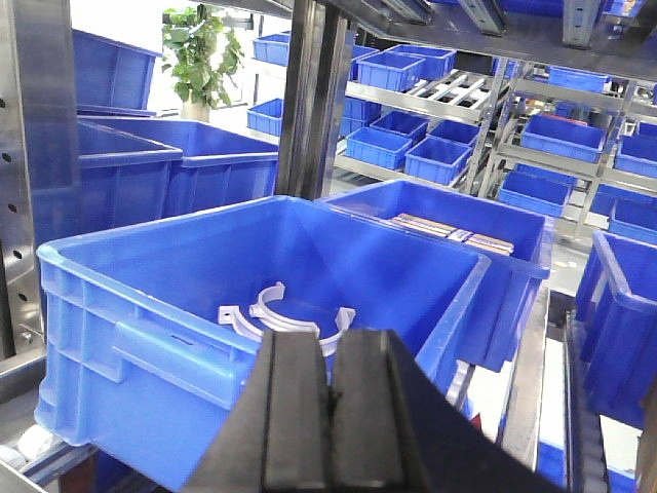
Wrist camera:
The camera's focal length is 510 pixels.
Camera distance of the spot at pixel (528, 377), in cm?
68
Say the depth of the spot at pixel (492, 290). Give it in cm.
69
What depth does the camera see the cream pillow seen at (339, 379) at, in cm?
Cream pillow not visible.
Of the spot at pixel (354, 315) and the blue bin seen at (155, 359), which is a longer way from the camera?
spot at pixel (354, 315)
